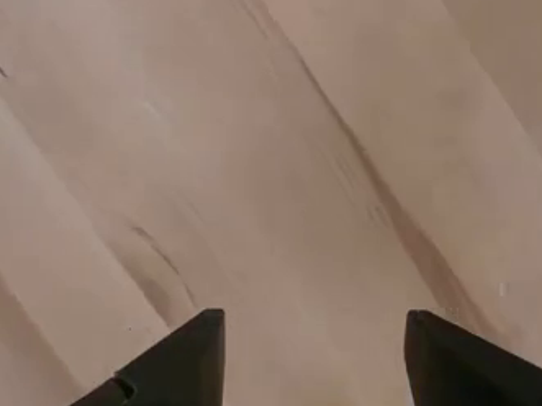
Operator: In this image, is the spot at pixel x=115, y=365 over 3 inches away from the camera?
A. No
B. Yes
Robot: B
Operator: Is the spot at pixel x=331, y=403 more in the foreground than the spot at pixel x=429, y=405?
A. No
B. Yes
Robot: A
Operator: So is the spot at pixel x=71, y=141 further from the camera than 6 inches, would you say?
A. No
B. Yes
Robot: B
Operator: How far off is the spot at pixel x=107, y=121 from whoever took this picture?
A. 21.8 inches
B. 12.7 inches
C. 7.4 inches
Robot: C
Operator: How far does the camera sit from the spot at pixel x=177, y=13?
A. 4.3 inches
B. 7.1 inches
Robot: B
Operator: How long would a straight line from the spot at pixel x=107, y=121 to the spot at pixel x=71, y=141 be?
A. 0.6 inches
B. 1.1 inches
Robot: A
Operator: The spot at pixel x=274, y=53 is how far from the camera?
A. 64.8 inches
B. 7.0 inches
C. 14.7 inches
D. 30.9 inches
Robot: B
